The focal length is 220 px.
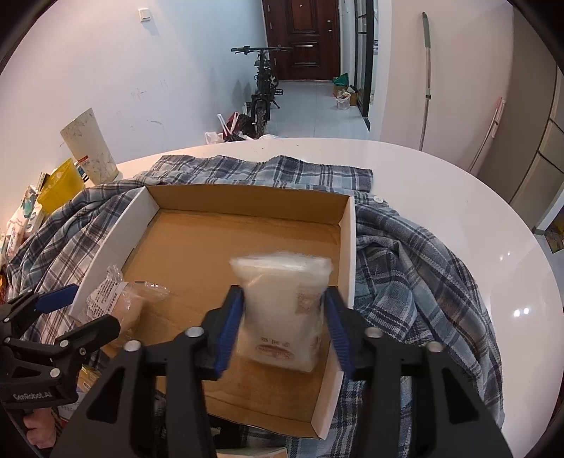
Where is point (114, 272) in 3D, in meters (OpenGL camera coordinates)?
(-0.146, -0.033, -0.147)

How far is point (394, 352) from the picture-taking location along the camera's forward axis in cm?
6.3

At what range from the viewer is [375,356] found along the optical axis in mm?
63

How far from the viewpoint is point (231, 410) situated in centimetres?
12.0

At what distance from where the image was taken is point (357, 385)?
0.360 feet

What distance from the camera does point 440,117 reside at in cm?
93.1

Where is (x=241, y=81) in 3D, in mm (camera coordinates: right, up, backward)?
(-441, 1736, -1972)

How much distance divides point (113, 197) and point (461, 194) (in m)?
0.531

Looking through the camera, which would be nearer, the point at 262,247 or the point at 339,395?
the point at 339,395

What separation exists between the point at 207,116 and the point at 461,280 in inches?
70.20

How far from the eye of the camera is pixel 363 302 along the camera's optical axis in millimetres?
160

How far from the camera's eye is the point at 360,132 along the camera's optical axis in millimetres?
1801

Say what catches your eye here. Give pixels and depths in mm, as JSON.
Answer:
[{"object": "white rice pouch", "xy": [282, 309], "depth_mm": 113}, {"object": "cardboard box", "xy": [348, 246], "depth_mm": 152}]

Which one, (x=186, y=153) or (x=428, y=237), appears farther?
(x=186, y=153)

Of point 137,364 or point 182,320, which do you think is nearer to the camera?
point 137,364

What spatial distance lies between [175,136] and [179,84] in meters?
0.371

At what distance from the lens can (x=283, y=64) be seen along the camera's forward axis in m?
2.868

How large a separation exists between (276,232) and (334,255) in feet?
0.199
